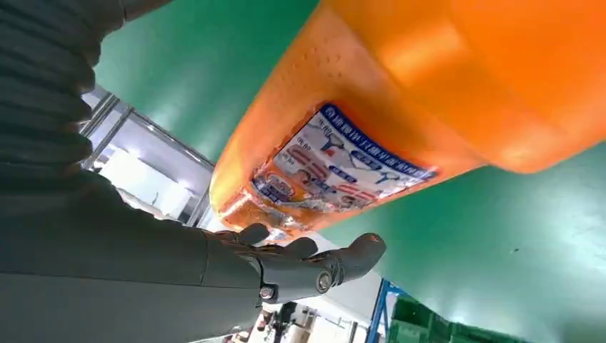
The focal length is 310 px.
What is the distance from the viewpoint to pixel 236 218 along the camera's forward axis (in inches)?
7.57

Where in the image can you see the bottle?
(400,121)
